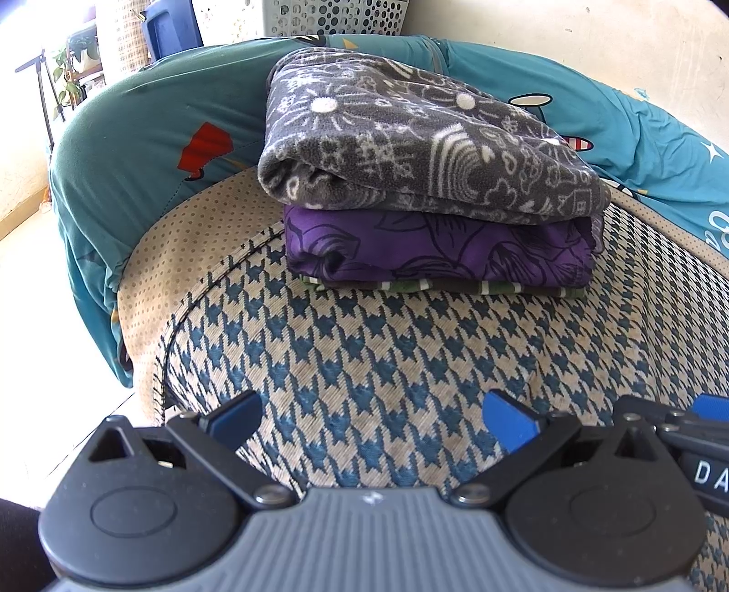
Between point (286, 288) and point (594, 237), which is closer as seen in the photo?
point (286, 288)

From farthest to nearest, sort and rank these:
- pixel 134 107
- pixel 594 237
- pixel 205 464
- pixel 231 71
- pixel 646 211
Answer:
pixel 646 211
pixel 594 237
pixel 231 71
pixel 134 107
pixel 205 464

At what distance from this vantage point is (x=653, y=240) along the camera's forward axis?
1.122 ft

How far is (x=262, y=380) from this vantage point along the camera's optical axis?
0.202m

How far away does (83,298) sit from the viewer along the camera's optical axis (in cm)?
24.2

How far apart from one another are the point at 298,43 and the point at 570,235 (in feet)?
1.133

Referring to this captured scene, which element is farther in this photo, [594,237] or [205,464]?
[594,237]

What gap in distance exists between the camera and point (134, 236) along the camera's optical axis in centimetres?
24.0

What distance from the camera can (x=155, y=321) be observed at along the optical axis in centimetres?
23.7

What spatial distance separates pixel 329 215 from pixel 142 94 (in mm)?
196

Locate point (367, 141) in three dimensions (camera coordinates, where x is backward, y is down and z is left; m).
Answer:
(-0.167, -0.093, 0.003)

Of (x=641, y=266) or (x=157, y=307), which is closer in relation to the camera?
(x=157, y=307)

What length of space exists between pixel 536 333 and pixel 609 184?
0.361 m

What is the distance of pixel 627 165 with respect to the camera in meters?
0.374

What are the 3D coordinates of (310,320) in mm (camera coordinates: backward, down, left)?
(-221, 4, 41)

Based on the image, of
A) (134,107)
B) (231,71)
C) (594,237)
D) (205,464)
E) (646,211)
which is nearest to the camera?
(205,464)

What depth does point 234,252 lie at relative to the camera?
25.2 cm

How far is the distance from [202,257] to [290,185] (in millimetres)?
110

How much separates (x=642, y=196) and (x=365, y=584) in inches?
22.89

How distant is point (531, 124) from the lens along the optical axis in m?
0.241

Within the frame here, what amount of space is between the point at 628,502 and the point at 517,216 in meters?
0.222

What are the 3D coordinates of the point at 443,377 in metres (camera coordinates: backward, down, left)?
(-0.201, 0.039, -0.043)

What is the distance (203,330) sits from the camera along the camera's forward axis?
22.3cm
